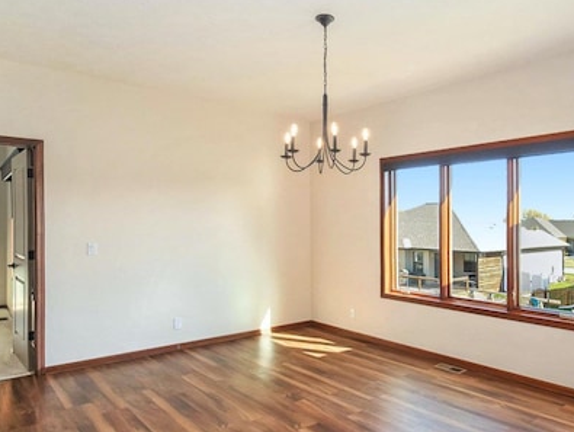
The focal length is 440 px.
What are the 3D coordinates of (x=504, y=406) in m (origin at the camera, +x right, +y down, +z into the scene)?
(1.74, 1.52, 3.23)

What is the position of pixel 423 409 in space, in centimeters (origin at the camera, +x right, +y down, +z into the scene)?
(108, 153, 326)

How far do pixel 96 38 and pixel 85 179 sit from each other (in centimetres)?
152

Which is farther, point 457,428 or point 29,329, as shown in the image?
point 29,329

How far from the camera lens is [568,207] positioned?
3.59 meters

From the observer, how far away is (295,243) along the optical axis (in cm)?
620

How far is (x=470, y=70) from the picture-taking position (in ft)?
13.3

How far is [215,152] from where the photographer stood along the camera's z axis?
18.3 ft

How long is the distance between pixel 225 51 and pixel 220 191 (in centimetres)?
201

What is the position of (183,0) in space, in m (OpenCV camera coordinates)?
(-0.65, -1.40, 3.12)

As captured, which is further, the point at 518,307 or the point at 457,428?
the point at 518,307

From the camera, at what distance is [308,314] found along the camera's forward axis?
6299 millimetres

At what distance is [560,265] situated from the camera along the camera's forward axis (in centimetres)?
369

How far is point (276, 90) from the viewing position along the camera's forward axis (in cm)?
497

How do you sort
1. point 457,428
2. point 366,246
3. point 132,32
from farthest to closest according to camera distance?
point 366,246 → point 132,32 → point 457,428

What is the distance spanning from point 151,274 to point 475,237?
3.57 metres

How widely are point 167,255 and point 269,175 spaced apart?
1.68 meters

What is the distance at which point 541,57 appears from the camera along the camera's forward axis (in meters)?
3.67

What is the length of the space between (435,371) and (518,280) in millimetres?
1210

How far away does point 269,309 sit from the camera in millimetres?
5939

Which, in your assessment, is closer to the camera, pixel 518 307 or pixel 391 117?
pixel 518 307

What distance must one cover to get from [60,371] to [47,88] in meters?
2.75

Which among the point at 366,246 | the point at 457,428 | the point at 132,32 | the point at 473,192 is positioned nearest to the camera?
the point at 457,428
